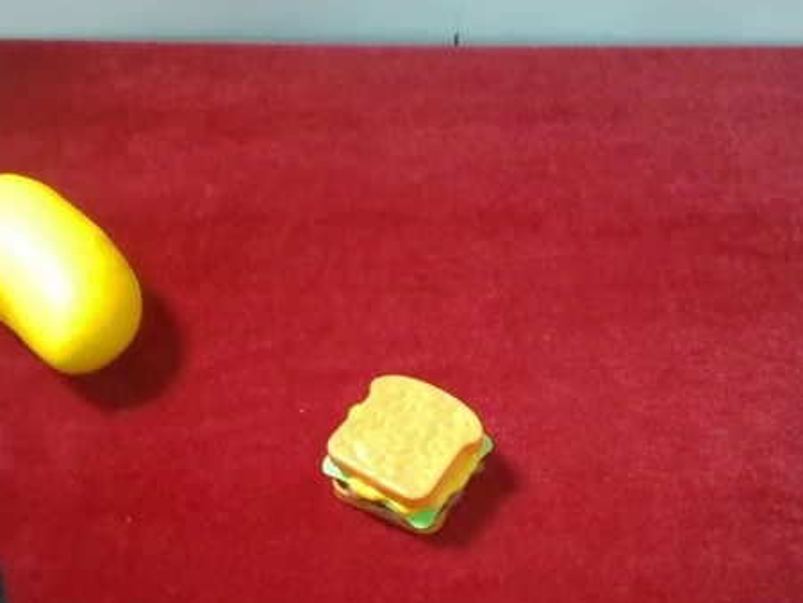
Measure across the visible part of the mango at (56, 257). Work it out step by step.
True size ≈ 5.8 cm
Endpoints: (2, 320), (90, 219)
Size in pixels = √((90 − 2)² + (320 − 219)²) = 134 px
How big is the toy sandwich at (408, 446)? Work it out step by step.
True size ≈ 5.7 cm
Endpoints: (367, 510), (444, 391)
Size in pixels = √((444 − 367)² + (510 − 391)²) = 142 px
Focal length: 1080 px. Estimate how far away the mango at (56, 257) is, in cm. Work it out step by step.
Distance from the camera = focal length × true size / size in pixels = 1080 × 5.8 / 134 = 46.7 cm
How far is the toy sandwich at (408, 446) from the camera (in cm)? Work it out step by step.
Distance from the camera = focal length × true size / size in pixels = 1080 × 5.7 / 142 = 43.4 cm
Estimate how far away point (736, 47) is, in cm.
65.0
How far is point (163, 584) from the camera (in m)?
0.420
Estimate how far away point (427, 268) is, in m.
0.532
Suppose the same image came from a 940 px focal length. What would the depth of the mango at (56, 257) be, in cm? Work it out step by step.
Distance from the camera = focal length × true size / size in pixels = 940 × 5.8 / 134 = 40.7 cm
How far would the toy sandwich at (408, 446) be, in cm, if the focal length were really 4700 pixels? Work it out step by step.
Distance from the camera = focal length × true size / size in pixels = 4700 × 5.7 / 142 = 188.7 cm
